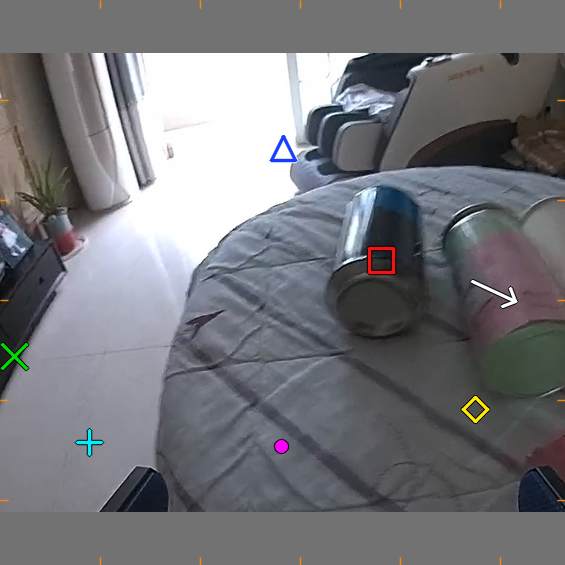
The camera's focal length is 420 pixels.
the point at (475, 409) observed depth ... 21.3 cm
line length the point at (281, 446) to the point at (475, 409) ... 11.1 cm
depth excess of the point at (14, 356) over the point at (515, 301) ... 119.7 cm
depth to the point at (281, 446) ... 21.4 cm
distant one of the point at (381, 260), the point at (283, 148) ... the point at (283, 148)
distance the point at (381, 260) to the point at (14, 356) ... 161.9 cm
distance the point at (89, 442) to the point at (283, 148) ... 218.1 cm
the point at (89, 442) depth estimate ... 108.5 cm
